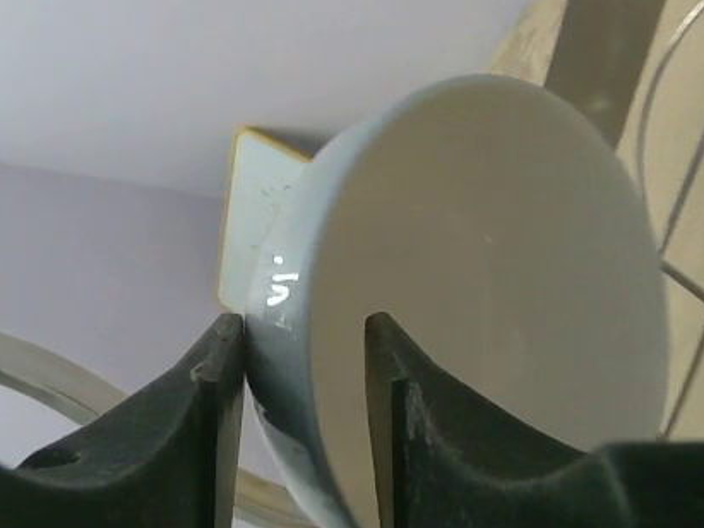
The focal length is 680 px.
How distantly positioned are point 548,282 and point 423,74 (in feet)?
1.433

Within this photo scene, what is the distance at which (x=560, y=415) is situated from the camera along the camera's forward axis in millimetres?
180

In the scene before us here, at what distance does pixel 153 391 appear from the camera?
0.097 metres

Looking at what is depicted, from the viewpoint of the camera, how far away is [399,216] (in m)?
0.162

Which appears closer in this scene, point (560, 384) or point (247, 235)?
point (560, 384)

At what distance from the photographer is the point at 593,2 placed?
0.653 ft

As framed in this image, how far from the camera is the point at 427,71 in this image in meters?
0.576

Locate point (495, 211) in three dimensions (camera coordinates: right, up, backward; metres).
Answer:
(0.036, 0.013, -0.174)

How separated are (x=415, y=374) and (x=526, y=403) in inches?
3.39

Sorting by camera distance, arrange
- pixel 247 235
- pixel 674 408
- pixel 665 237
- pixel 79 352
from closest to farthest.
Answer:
pixel 674 408, pixel 665 237, pixel 247 235, pixel 79 352

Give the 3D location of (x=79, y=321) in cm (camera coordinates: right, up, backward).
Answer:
(-37.4, -7.9, -90.2)

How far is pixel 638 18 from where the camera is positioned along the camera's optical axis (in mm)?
202

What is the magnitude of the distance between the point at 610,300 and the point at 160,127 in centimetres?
67.7

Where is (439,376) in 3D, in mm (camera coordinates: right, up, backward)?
(13, -17, -105)

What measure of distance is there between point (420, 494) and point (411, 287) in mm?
94

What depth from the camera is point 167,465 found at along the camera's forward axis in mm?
71

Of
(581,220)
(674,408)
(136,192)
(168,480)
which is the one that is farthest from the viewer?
(136,192)

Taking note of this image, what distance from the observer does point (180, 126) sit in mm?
755

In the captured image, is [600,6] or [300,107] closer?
[600,6]

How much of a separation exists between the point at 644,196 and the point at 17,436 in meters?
0.838

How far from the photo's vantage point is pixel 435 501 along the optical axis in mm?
68

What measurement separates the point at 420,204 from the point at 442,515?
107 millimetres
